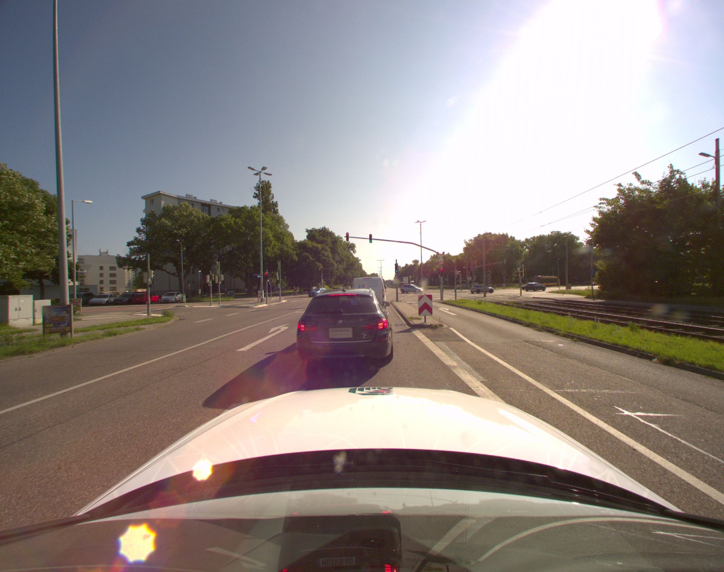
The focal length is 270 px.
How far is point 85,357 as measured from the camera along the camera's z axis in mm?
6847

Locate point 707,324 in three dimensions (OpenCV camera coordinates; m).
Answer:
(13.22, 1.53, 10.52)

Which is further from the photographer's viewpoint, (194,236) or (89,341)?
(194,236)

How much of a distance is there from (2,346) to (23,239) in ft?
59.0

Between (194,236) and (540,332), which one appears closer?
(540,332)

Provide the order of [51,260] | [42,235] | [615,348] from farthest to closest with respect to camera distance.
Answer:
[51,260] > [42,235] > [615,348]

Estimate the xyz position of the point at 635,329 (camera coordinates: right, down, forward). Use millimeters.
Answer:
(8093, 1353, 8181)

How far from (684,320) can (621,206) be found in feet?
55.5

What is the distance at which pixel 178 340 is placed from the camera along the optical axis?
839cm

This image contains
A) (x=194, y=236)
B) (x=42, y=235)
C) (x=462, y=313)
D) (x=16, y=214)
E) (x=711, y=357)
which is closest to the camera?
(x=711, y=357)

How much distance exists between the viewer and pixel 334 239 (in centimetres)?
6809

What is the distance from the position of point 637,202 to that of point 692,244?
5558 millimetres

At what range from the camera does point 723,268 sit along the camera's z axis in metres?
18.3

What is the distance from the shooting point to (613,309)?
15422mm

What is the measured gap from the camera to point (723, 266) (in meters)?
18.3

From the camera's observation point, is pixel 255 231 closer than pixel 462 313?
No

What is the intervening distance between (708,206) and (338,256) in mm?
56620

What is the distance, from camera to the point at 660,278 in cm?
2233

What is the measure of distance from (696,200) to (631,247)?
5550 mm

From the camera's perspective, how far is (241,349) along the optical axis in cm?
687

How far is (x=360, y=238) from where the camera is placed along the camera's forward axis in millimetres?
27099

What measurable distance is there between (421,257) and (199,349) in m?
50.9

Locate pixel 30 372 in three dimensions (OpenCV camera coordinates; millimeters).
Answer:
(-6867, 1778, 5524)
